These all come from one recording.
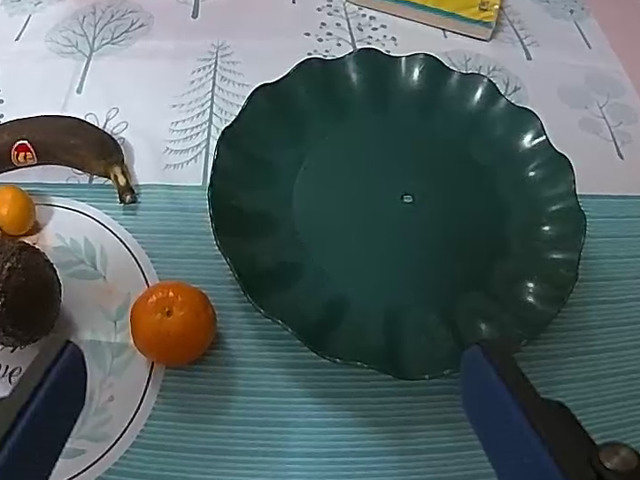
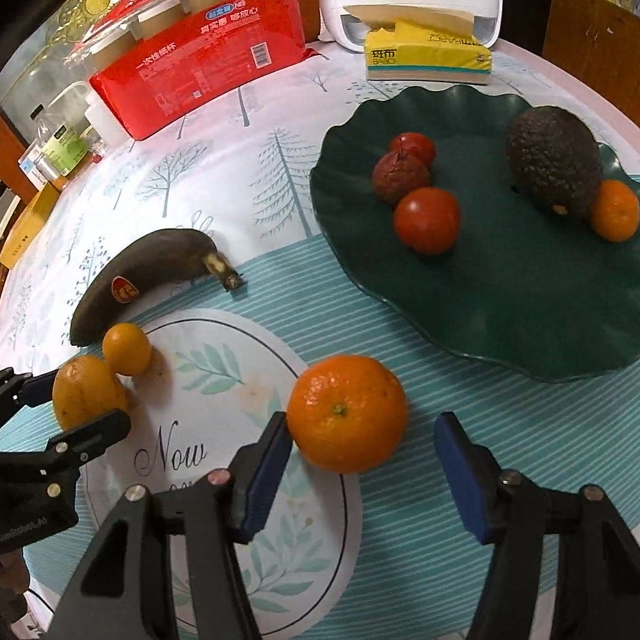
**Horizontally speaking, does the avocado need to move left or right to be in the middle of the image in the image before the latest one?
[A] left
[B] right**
B

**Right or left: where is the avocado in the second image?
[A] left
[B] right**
B

